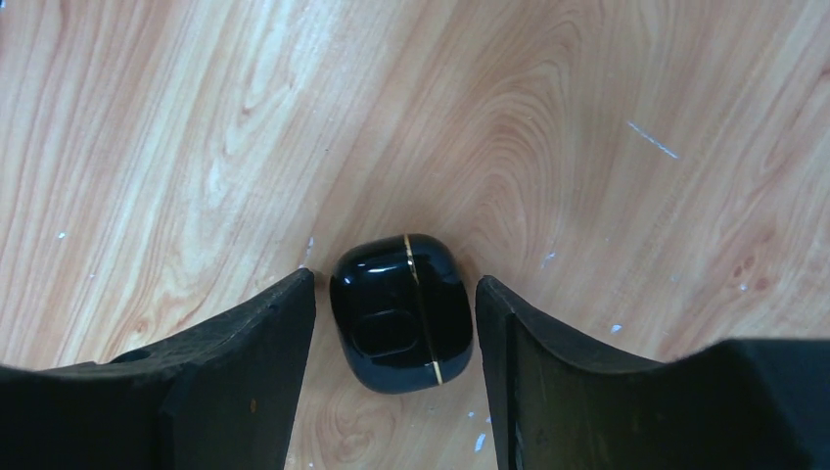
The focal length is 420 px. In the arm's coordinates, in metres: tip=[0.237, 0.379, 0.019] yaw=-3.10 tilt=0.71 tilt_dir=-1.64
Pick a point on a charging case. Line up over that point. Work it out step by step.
Charging case: at (401, 311)
Spot straight below the gripper: (394, 283)
Error right in the image ≈ 0.002 m
Error up in the image ≈ -0.005 m
Image right, in the arm's axes = (cos(yaw), sin(yaw)) = (cos(-3.10), sin(-3.10)) = (-0.999, -0.042)
Image up, in the arm's axes = (-sin(yaw), cos(yaw)) = (0.042, -0.999)
Move = error right · image right + error up · image up = 0.002 · (-0.999, -0.042) + (-0.005) · (0.042, -0.999) = (-0.002, 0.005) m
New position = tip + move = (0.237, 0.379) + (-0.002, 0.005) = (0.235, 0.384) m
Length of the move = √((-0.002)² + 0.005²) = 0.005 m
Lined up before moving (within 0.02 m)? 0.005 < 0.02, so yes
